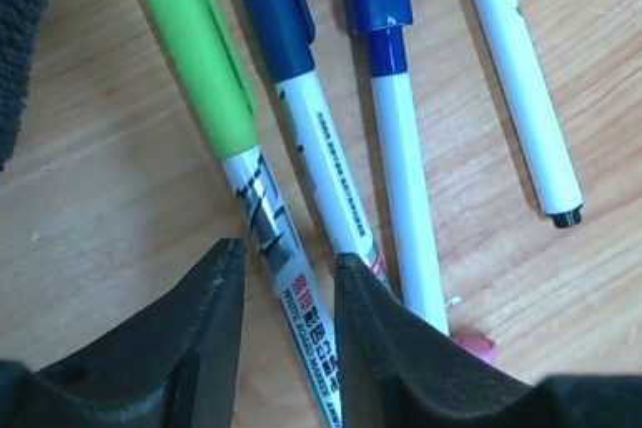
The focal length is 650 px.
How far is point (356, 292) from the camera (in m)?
0.11
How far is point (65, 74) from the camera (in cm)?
14.9
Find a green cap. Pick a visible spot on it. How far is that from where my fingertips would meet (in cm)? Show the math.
Where the fingertips would meet: pixel (286, 258), depth ~ 14.9 cm
Green cap: pixel (185, 5), depth ~ 14.1 cm
Forward = object depth - fingertip depth = 14.1 - 14.9 = -0.8 cm
Right of the fingertips ~ -2.2 cm
Down from the fingertips ~ -5.6 cm
Straight-line distance = sqrt(forward**2 + right**2 + down**2) = sqrt((-0.8)**2 + (-2.2)**2 + (-5.6)**2) = 6.1 cm
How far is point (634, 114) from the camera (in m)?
0.17
